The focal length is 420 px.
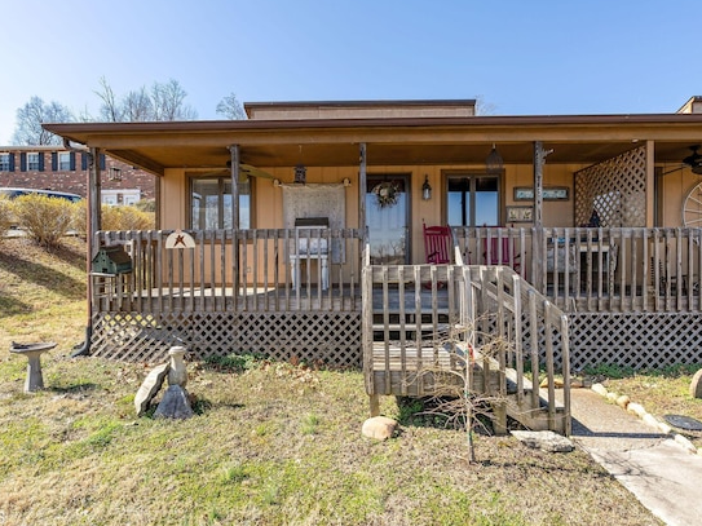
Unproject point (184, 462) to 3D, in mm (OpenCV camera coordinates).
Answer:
(-1134, 1353, 2827)

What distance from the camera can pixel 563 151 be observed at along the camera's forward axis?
644 cm

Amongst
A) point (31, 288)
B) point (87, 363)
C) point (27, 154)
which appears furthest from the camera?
point (27, 154)

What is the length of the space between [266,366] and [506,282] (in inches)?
118

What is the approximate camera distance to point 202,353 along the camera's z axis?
538 centimetres

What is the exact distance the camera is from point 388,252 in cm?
753

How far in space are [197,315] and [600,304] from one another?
5.11 metres

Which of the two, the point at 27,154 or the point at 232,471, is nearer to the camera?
the point at 232,471

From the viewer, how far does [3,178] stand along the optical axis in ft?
71.6

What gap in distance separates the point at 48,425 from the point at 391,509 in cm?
295

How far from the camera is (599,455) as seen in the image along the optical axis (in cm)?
294

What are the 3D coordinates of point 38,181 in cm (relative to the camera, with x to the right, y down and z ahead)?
(-1628, -423, 2176)

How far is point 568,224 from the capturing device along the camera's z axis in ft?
24.4

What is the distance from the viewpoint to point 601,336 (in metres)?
5.20

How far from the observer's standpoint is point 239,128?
5.40 m

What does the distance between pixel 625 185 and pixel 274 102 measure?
6.49m

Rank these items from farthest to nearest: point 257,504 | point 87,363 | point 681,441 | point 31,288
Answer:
point 31,288, point 87,363, point 681,441, point 257,504

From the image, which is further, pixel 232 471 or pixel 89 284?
pixel 89 284

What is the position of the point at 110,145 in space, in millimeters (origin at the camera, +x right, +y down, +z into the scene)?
(-3157, -1544, 5498)

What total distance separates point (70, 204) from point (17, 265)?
3594 millimetres

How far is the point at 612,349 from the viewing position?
519cm

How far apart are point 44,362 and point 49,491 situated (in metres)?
3.37

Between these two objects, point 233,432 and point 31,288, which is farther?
point 31,288
